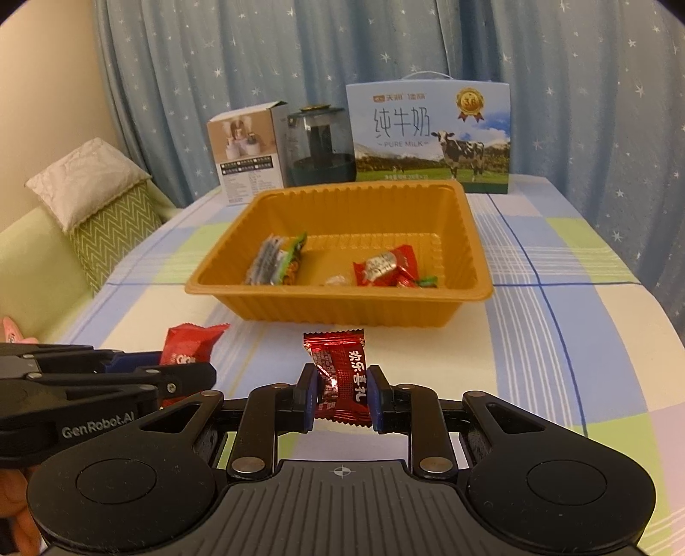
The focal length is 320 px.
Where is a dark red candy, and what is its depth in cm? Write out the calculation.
Position in the image: (341, 368)
Opposite edges: (333, 332), (340, 422)
Span in the image = √((340 - 333)² + (422 - 332)²) = 90 px
Actual span ≈ 4.4 cm
Depth = focal length · actual span / span in the image = 320 · 4.4 / 90 = 15.6 cm
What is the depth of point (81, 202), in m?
0.845
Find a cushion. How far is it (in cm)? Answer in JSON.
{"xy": [86, 205], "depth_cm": 86.2}
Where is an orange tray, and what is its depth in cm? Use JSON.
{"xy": [343, 308], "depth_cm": 27.9}
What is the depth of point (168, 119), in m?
1.031
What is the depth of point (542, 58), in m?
0.445
